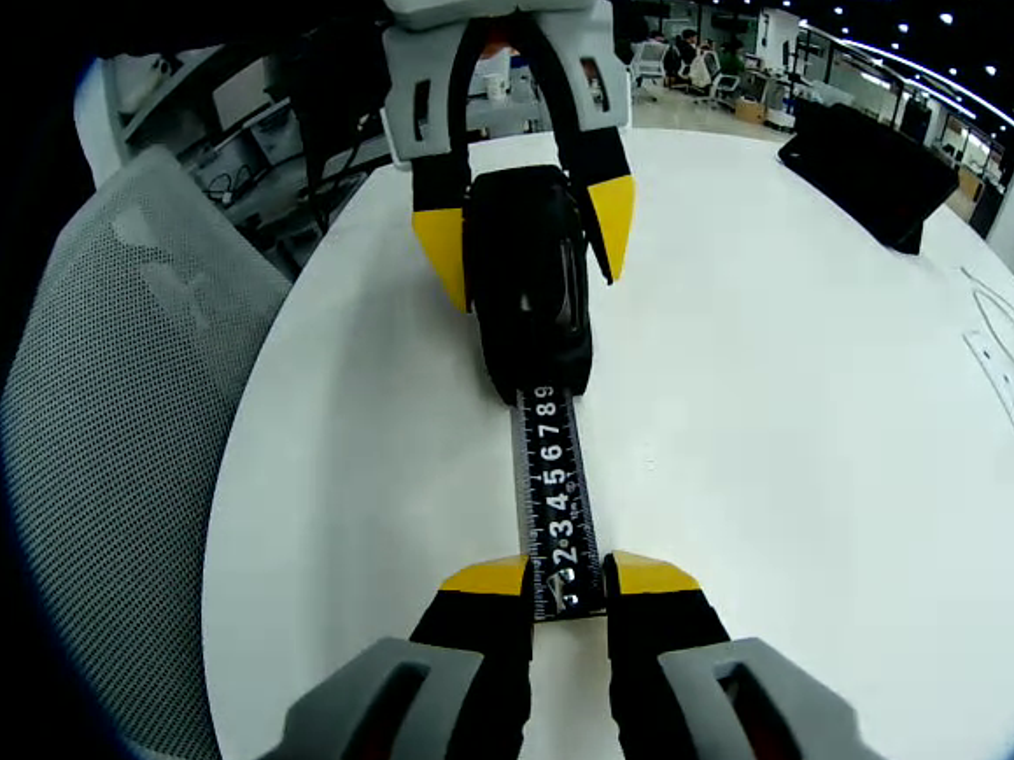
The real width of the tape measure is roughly 0.023 m.
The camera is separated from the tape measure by 0.118 m.
